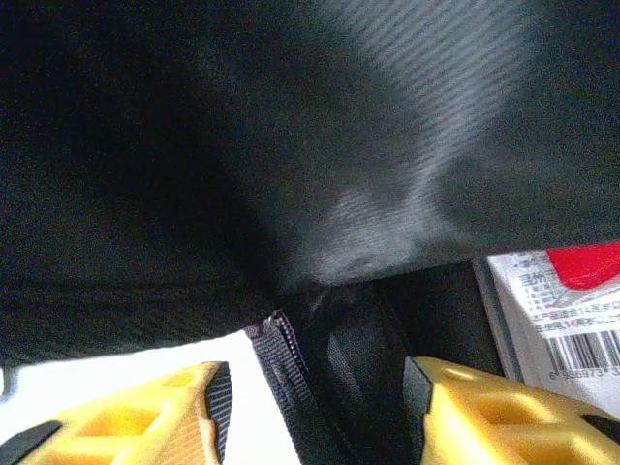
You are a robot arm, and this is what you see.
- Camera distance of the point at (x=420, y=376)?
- 8.0 cm.
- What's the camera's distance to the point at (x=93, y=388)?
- 38.1 cm.
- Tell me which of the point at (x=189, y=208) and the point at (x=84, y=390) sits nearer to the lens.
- The point at (x=189, y=208).
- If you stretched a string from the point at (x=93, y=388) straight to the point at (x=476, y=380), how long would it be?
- 42.0 cm.
